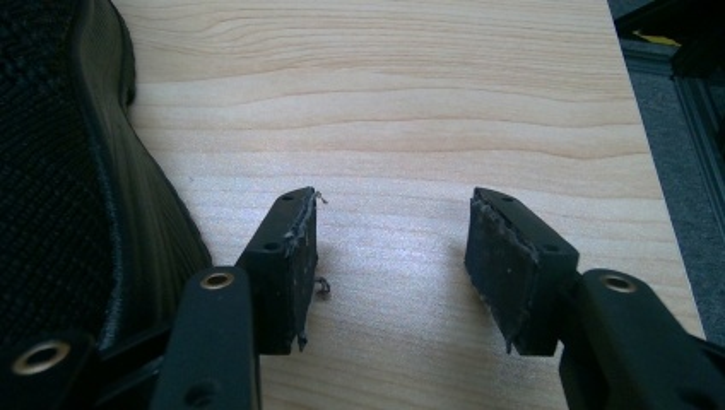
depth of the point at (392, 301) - 10.7cm
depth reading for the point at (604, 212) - 12.0cm
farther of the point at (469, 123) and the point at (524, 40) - the point at (524, 40)
